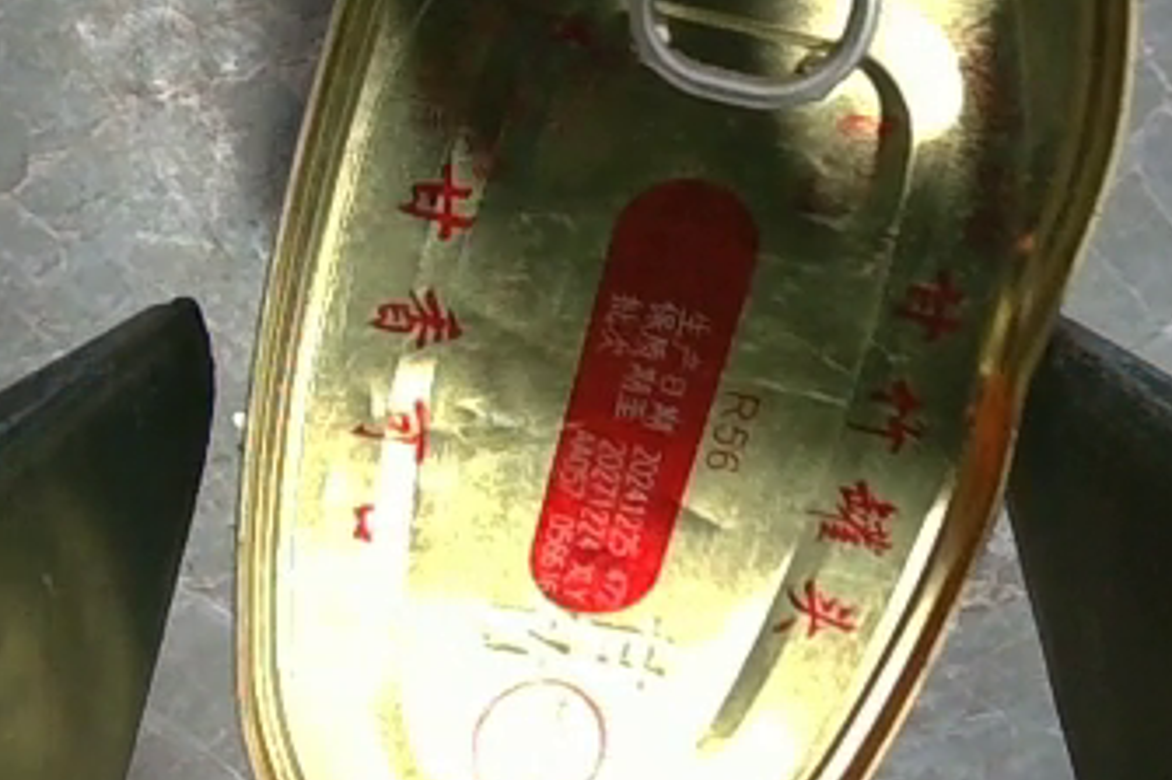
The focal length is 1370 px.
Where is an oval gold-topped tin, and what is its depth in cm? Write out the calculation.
Location: (648, 351)
Edge pixels: (297, 170), (1017, 410)
Size in the image = √((1017 - 297)² + (410 - 170)²) = 759 px
Real size ≈ 7.2 cm
Depth = focal length · real size / size in the image = 1370 · 7.2 / 759 = 13.0 cm
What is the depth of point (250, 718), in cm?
14.3
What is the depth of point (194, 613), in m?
0.193
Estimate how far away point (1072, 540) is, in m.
0.124
